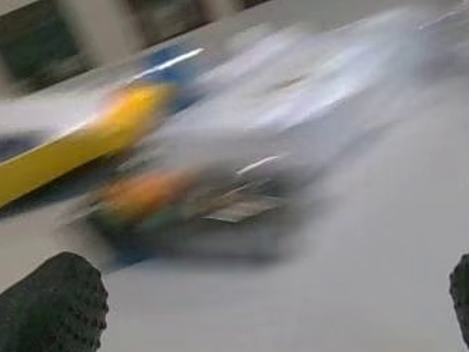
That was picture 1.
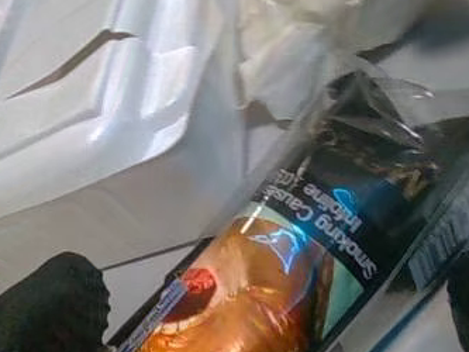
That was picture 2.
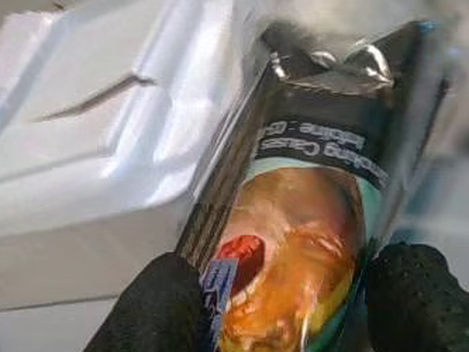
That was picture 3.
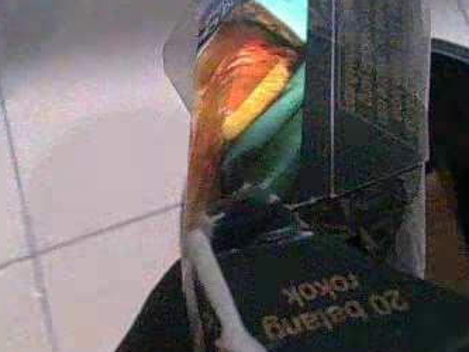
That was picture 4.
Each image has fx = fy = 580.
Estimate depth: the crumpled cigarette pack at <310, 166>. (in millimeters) 75
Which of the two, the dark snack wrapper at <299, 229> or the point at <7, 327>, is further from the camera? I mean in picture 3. point at <7, 327>
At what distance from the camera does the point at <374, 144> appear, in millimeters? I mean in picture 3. 107
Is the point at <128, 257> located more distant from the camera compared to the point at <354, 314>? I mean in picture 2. yes
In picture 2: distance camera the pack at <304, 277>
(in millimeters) 89
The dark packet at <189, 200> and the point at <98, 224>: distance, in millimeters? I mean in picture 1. 48
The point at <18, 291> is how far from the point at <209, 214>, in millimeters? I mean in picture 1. 159
